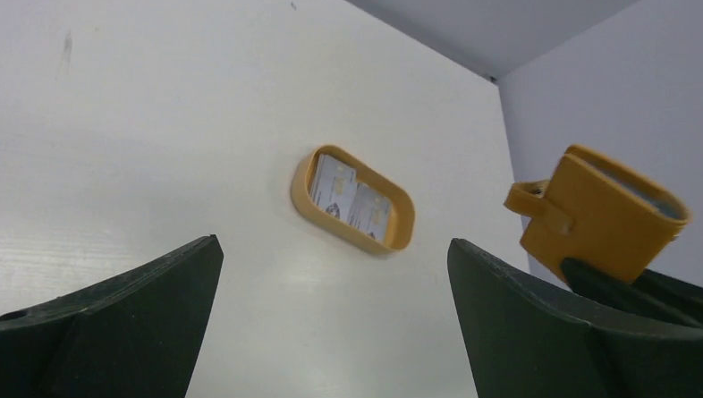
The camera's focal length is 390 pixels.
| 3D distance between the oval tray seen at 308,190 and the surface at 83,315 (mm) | 440 |
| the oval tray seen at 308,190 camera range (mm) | 512 |
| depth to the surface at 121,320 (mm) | 84 |
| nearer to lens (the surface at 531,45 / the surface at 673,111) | surface at 673,111 |
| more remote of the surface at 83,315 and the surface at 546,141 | surface at 546,141 |
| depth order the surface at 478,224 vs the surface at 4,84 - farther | surface at 478,224 |
